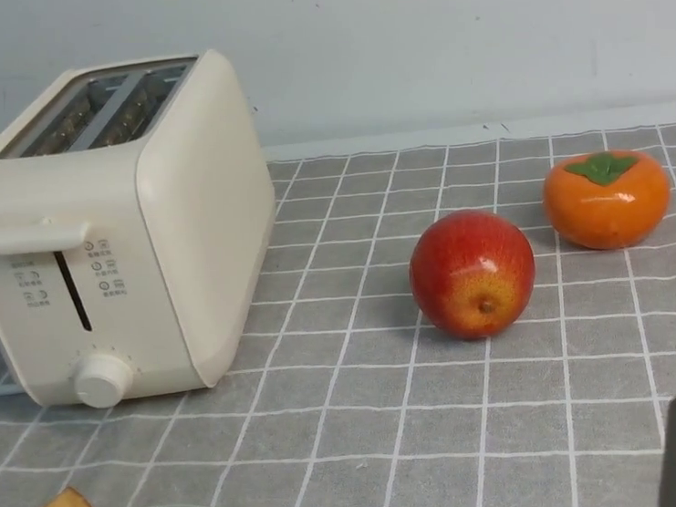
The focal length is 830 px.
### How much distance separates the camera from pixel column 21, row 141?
~51.9 cm.

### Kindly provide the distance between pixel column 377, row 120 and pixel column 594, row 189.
~31.0 cm.

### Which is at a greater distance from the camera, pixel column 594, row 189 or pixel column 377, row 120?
Pixel column 377, row 120.

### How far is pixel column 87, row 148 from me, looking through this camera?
~50.2 cm.

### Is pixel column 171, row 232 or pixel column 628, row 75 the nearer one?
Pixel column 171, row 232.

